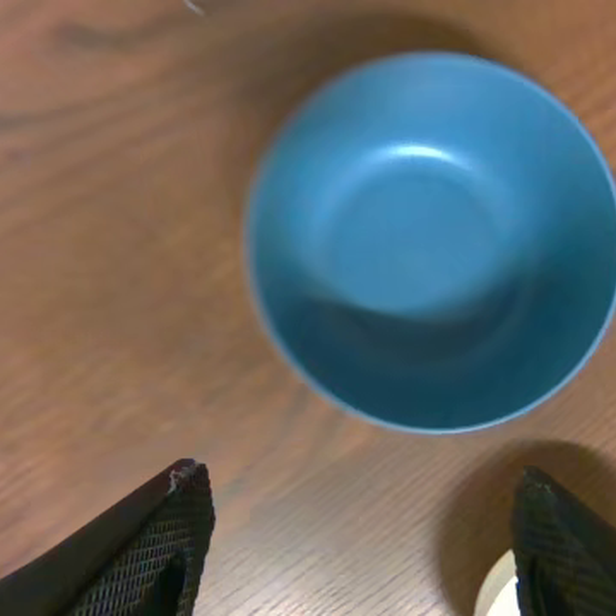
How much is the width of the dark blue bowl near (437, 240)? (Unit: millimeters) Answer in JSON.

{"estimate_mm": 169}

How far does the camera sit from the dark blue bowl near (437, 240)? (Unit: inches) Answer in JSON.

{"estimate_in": 12.1}

